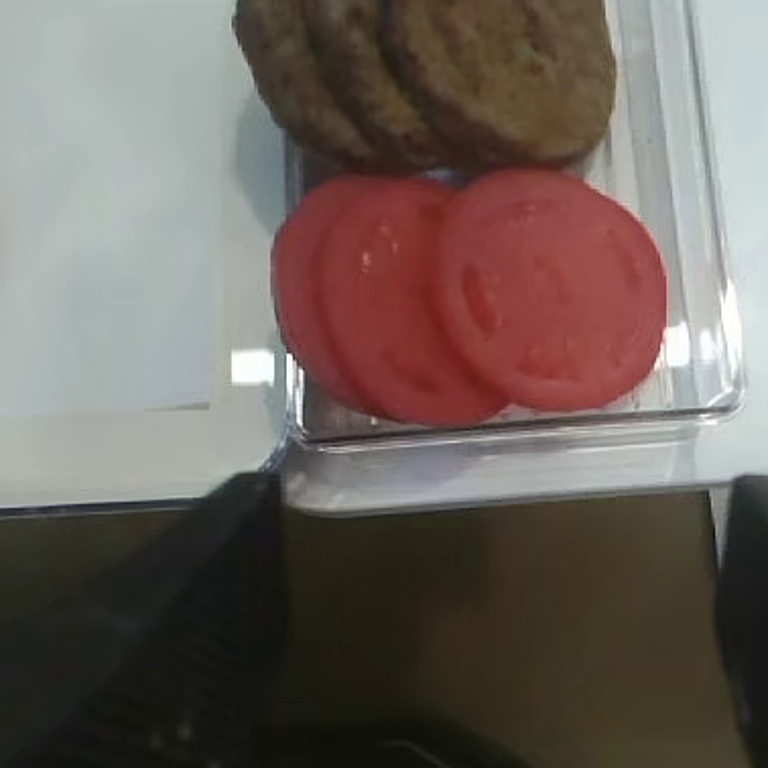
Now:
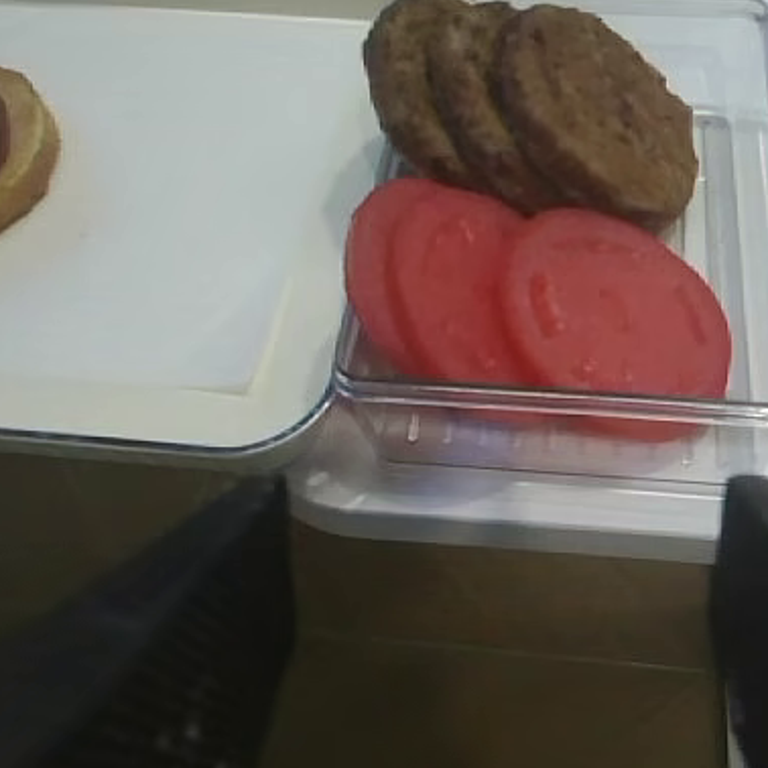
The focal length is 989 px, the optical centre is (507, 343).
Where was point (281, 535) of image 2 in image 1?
on the gripper
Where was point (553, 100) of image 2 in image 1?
[453, 62]
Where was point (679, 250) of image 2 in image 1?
[606, 175]
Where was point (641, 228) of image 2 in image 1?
[564, 173]
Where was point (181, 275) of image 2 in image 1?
[107, 276]
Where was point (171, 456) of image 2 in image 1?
[156, 505]
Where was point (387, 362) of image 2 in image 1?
[336, 406]
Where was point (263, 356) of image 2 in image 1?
[213, 360]
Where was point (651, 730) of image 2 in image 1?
hidden
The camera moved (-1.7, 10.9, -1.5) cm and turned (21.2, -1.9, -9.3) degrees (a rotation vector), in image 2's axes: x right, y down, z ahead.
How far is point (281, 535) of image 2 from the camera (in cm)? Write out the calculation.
Match in image 1: it moves with the camera, so can't triangulate
Estimated depth: about 11.6 cm
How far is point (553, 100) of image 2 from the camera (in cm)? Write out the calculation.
Match in image 1: (453, 62)
Lens distortion: small
With the camera's turn undone = (453, 62) rotated by (-21.2, 1.9, 9.3) degrees = (503, 432)
Parallax in y = 432 - 100 = 332 px
Pixels from centre = 432 - 343 = 89 px
Depth = (focal length * move down - pixels from centre * move ahead) / parallax = (989 * 10.9 - 89 * (-1.5)) / 332 = (10780.1 - (-133.5)) / 332 = 10913.6 / 332 = 32.9 cm
